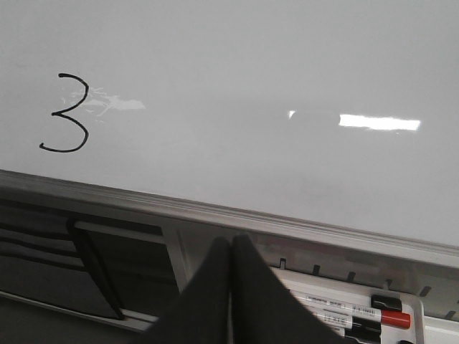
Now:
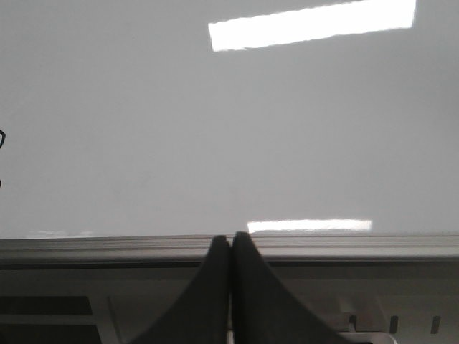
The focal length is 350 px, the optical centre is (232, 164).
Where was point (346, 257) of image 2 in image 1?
[400, 258]
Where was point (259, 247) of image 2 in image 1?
[320, 233]
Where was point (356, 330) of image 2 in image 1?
[388, 289]
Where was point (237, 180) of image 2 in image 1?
[309, 168]
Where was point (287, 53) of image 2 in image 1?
[392, 37]
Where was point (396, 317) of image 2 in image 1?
[429, 287]
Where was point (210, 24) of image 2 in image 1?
out of view
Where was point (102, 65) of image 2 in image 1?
[183, 22]
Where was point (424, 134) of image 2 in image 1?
out of view
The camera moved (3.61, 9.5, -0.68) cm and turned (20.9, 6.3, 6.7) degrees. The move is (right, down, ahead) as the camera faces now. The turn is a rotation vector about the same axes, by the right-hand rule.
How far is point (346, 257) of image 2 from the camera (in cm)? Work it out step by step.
Same point in image 1: (400, 258)
Lens distortion: small
Corrected for the turn = (400, 258) rotated by (-20.9, -6.3, -6.7) degrees = (398, 385)
Disparity in y = 385 - 257 = 128 px
Pixels from centre = 385 - 164 = 221 px
Depth = (focal length · move down - pixels from centre · move ahead) / disparity = (350 · 9.5 - 221 · (-0.68)) / 128 = (3325 - (-150.28)) / 128 = 3475.28 / 128 = 27.2 cm
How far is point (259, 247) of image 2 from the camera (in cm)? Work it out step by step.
Same point in image 1: (320, 233)
Lens distortion: small
Corrected for the turn = (320, 233) rotated by (-20.9, -6.3, -6.7) degrees = (306, 368)
Disparity in y = 368 - 247 = 121 px
Pixels from centre = 368 - 164 = 204 px
Depth = (focal length · move down - pixels from centre · move ahead) / disparity = (350 · 9.5 - 204 · (-0.68)) / 121 = (3325 - (-138.72)) / 121 = 3463.72 / 121 = 28.6 cm
